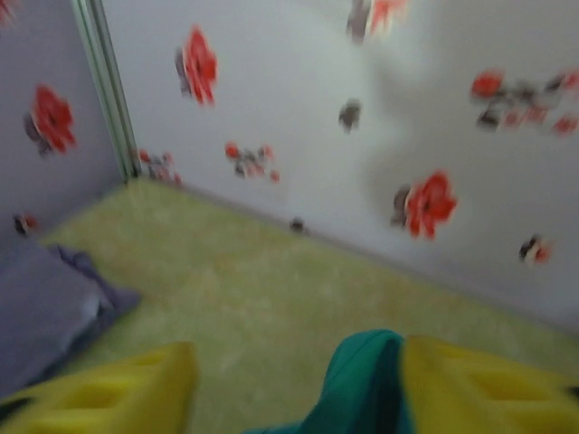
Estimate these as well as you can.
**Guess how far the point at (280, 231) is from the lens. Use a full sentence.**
From the viewpoint of this photo, the point at (280, 231) is 62.9 cm away.

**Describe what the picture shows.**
A blurry view shows yellow gripper fingers near a teal cloth on a yellowish-green surface, with grayish-purple fabric to the left and pale walls decorated with red and gray flowers behind.

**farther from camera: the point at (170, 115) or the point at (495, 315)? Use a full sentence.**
As for the point at (170, 115) and the point at (495, 315), the farther away is the point at (170, 115).

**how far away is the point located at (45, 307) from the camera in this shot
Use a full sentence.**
The camera's distance to the point located at (45, 307) comes out to 44.4 cm.

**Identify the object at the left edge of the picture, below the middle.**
It is a piece of grayish-purple fabric.

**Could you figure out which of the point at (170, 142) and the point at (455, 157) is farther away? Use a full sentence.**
Of the point at (170, 142) and the point at (455, 157), the one with the larger depth is the point at (170, 142).

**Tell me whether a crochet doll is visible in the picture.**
No, there isn't one.

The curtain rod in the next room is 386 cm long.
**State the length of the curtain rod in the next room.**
386 cm

